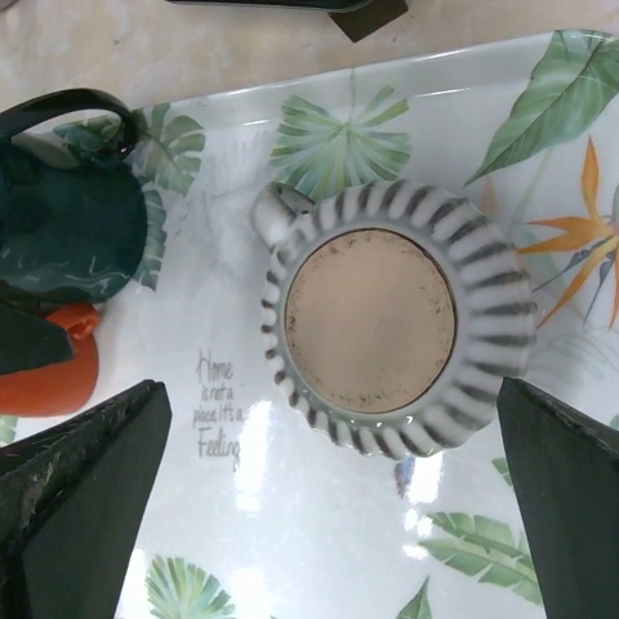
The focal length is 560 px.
Input: If one arm comes in from the left edge of the photo and another from the right, which arm is farther from the dark green mug, right or left? Format: JSON
Output: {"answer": "right"}
Input: Where would you grab the dark green mug, its left or right side, to pull it out toward the nearest side edge of the image? Format: JSON
Output: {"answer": "left"}
